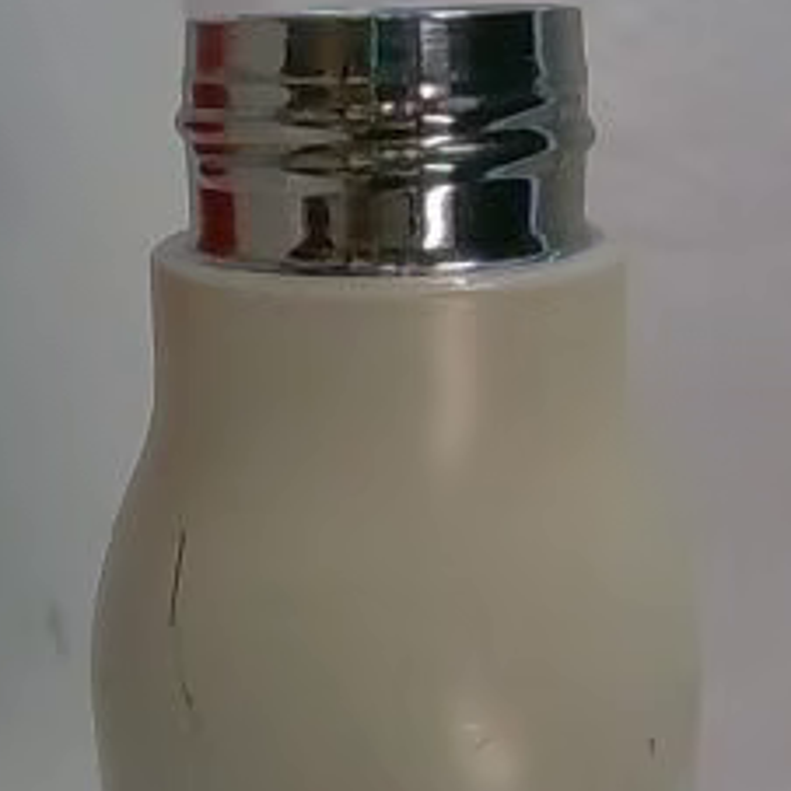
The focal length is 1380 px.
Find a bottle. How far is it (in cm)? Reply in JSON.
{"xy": [393, 610], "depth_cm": 12.9}
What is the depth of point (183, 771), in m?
0.14
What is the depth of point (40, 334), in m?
0.43
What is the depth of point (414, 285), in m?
0.12
